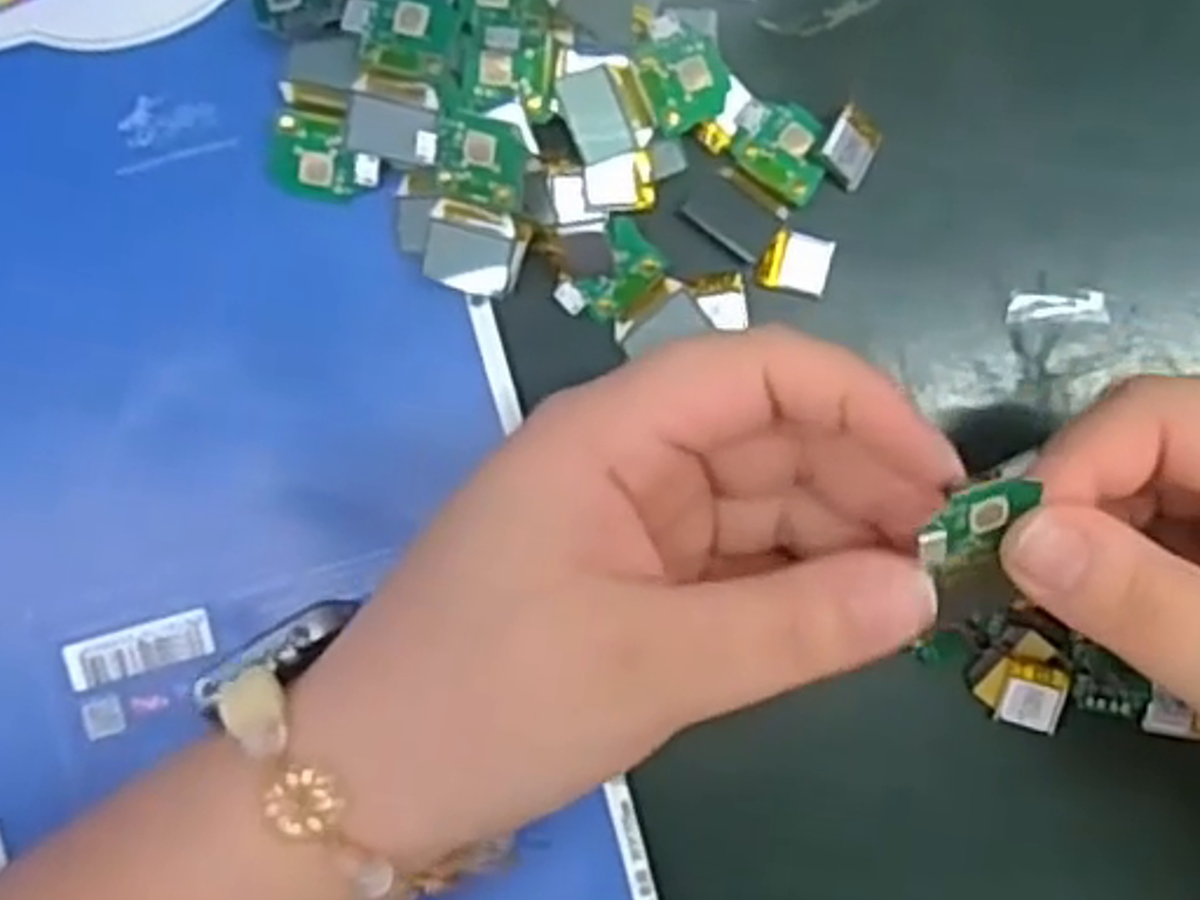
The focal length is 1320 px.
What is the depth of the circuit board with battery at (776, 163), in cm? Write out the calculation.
Opposite edges: (785, 104), (786, 209)
True span: about 2.5 cm
Span in pixels = sqrt((786 - 785)^2 + (209 - 104)^2) = 105 px
Distance from the camera = focal length * true span / span in pixels = 1320 * 2.5 / 105 = 31.4 cm
